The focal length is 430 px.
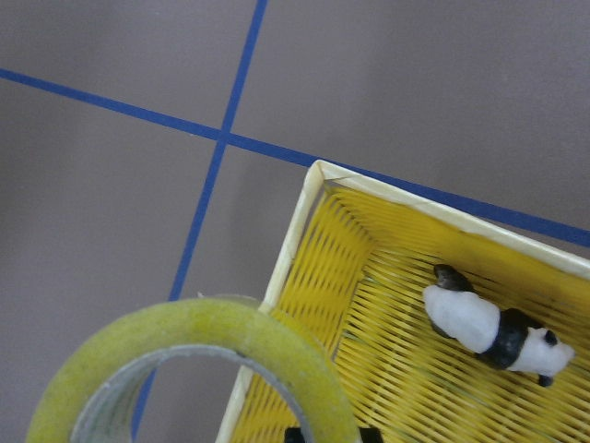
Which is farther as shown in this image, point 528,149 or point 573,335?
point 528,149

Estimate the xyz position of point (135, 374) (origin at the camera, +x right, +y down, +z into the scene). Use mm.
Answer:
(-47, 46, 126)

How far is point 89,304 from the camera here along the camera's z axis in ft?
1.345

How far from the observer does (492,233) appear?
0.217 metres

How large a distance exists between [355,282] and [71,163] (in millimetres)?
318

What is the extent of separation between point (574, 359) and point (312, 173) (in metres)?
0.192

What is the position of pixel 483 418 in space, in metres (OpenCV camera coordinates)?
(0.120, 0.126, 0.270)

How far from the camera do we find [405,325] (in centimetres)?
29.0

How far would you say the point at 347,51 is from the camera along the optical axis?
331 millimetres

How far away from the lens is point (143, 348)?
12.2 cm

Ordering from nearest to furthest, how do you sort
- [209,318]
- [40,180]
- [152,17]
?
[209,318]
[152,17]
[40,180]

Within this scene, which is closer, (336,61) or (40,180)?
(336,61)

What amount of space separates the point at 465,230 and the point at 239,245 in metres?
0.188

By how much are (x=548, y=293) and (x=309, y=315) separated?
14.4 centimetres

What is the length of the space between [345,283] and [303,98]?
152mm

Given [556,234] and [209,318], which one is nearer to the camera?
[209,318]

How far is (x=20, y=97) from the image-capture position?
470 mm

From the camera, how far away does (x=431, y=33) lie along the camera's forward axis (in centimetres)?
30.8

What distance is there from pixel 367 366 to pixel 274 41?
0.878 ft

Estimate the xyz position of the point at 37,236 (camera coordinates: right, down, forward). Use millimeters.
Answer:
(-270, 17, 444)

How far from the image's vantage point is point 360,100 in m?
0.324

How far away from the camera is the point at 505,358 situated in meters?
0.229

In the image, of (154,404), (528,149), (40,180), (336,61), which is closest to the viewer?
(528,149)
